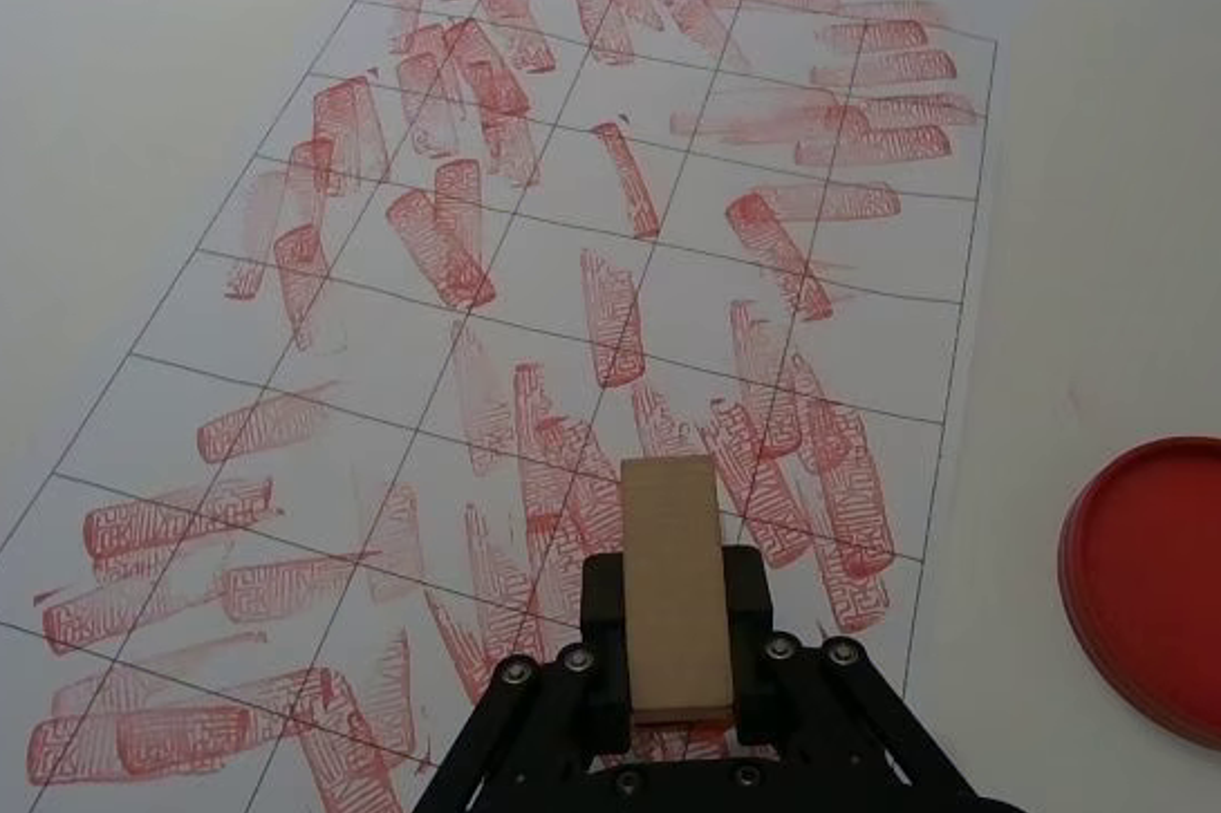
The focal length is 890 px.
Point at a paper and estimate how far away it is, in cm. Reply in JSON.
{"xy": [603, 193], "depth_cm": 23.2}
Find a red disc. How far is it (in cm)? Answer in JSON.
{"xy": [1213, 563], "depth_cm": 18.4}
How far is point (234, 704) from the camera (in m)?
0.18
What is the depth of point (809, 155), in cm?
23.6
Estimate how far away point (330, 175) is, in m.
0.24
